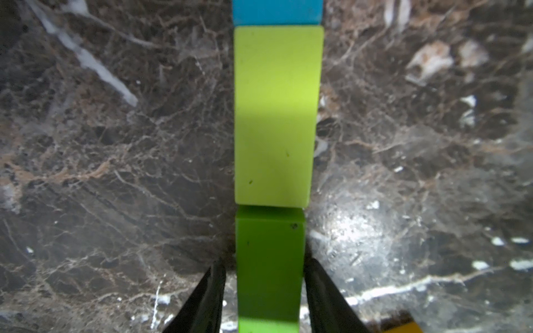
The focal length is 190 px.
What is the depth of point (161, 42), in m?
0.078
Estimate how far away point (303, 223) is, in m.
0.075
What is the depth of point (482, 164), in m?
0.079
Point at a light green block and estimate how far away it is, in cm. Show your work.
Position in the image: (278, 53)
Opposite edges: (234, 116), (316, 116)
Size in pixels = 316 - 234 = 82 px
Real size ≈ 2.9 cm
Depth = focal length × real size / size in pixels = 190 × 2.9 / 82 = 6.7 cm
